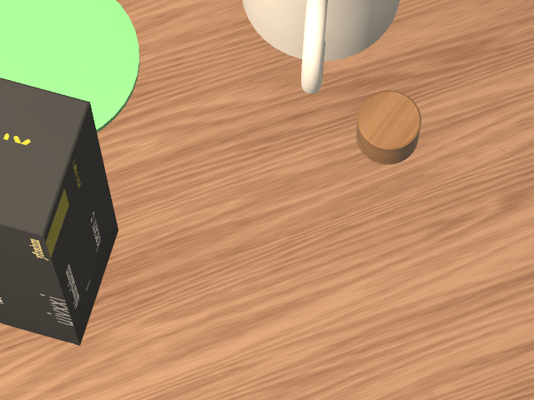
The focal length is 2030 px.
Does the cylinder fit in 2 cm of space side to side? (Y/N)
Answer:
N
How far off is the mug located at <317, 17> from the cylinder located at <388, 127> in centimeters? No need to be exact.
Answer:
That's roughly 8 cm.
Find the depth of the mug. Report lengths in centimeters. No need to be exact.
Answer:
It's about 95 cm away.
